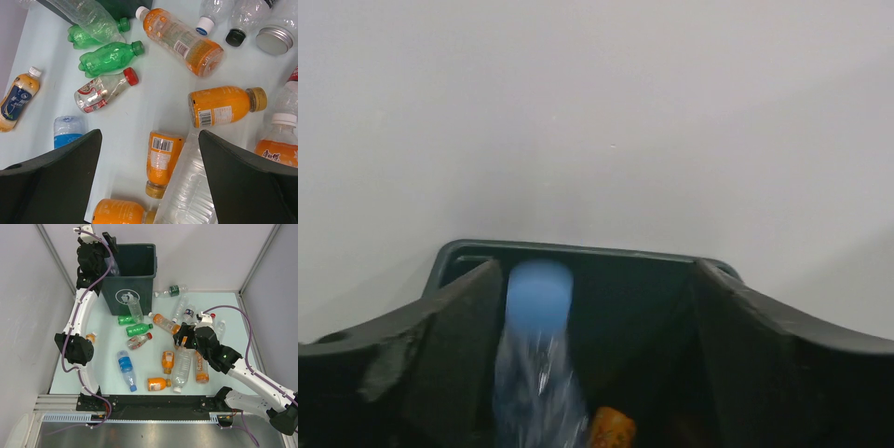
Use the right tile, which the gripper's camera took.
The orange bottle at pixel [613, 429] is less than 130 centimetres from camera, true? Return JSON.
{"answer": true}
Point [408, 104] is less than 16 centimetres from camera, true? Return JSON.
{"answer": false}
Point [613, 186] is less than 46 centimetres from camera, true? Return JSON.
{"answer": true}
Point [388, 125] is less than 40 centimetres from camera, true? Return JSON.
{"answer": true}
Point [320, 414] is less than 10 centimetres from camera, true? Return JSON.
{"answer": true}
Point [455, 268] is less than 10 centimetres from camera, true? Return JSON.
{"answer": false}
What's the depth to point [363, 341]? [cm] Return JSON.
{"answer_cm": 7.3}
